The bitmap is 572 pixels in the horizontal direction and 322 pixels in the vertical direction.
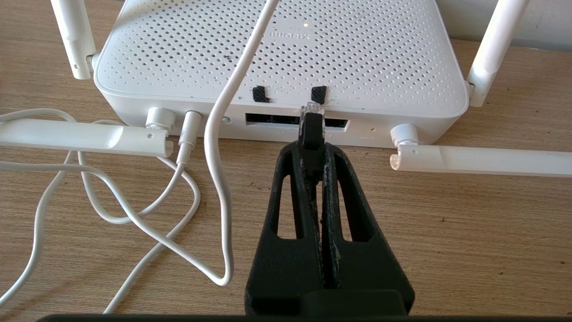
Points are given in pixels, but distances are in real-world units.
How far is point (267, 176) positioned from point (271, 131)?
1.03 inches

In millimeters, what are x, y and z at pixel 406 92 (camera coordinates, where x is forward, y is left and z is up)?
(156, -65, 39)

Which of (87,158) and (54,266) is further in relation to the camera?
(87,158)

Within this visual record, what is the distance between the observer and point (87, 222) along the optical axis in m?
0.149

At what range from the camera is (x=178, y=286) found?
137 millimetres

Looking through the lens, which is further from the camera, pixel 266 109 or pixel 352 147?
pixel 352 147

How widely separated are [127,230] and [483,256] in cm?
18.4

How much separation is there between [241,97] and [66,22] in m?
0.100

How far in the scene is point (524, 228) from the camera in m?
0.156

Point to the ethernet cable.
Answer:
(311, 129)

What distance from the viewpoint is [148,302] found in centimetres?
13.3

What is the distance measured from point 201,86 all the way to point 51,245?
109 millimetres

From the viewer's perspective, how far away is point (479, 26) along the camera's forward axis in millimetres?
227

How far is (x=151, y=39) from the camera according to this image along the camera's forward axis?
0.165 metres

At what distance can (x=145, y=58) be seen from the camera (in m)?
0.158

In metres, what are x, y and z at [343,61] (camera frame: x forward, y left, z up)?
(0.164, -0.033, 0.058)

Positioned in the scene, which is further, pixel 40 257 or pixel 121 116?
pixel 121 116

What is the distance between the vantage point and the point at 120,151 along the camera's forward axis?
0.144m
